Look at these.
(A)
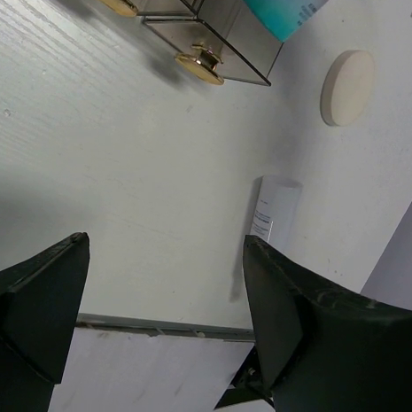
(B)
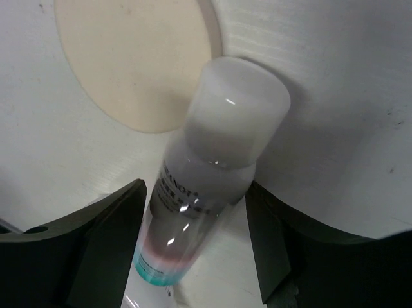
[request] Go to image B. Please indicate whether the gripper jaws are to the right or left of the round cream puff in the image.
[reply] right
